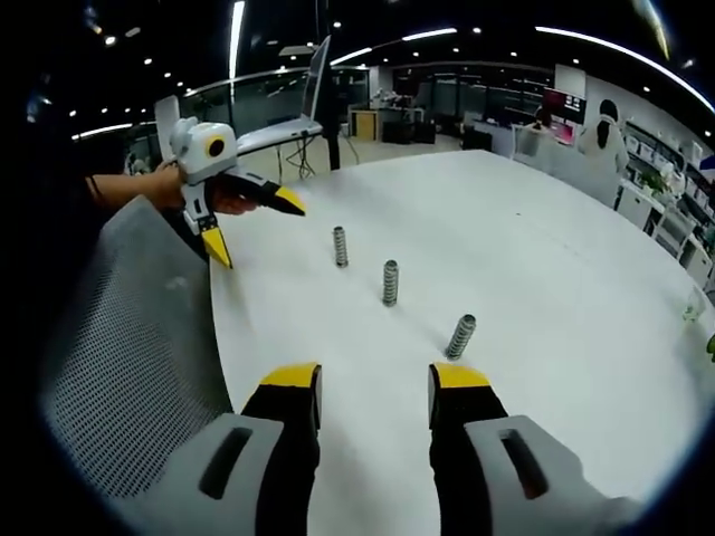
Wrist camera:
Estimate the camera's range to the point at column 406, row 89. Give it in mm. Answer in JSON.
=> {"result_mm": 4579}
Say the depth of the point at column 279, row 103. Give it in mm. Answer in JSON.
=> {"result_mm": 4153}
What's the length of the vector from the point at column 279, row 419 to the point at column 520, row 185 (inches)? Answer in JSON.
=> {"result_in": 31.5}
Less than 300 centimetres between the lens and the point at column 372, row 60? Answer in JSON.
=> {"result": false}
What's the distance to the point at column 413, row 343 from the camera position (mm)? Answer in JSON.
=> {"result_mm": 227}
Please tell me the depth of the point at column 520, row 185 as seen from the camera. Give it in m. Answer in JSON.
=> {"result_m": 0.600}
